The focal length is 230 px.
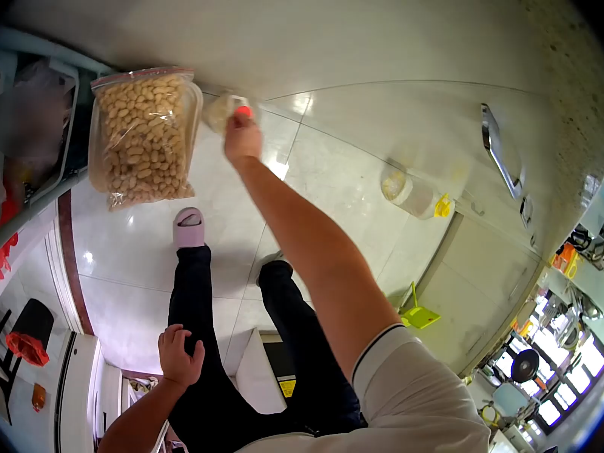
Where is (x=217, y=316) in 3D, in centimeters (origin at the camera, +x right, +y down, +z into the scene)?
(-44.6, 48.4, 110.9)

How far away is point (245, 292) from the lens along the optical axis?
0.998 metres

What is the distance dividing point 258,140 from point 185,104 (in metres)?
0.180

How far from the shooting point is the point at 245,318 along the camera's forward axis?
108.0 cm

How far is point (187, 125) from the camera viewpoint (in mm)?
409

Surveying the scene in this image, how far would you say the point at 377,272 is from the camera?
1.331 m

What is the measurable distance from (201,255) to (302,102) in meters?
0.645

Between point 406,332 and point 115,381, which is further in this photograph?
point 115,381

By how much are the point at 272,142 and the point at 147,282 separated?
2.408ft

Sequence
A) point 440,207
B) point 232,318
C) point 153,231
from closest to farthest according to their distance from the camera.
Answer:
point 153,231 < point 440,207 < point 232,318

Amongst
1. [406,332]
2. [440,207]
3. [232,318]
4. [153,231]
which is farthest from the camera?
[232,318]

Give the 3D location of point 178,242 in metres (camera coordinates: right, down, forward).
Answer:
(-0.441, 0.060, 0.749)

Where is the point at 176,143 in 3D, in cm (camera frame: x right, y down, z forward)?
(-24.2, -16.1, 38.3)

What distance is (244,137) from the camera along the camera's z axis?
38.4 centimetres

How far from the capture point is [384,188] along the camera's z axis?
1027 millimetres

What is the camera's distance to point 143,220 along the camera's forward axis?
2.309ft

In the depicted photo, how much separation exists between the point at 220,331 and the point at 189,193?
3.067 feet

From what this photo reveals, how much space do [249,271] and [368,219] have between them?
0.605 m

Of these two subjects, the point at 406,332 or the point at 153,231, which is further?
the point at 153,231

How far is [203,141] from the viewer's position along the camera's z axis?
69.0 cm

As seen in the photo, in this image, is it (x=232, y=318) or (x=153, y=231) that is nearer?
(x=153, y=231)

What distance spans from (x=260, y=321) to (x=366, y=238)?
2.254ft

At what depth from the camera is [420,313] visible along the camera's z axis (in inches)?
50.51
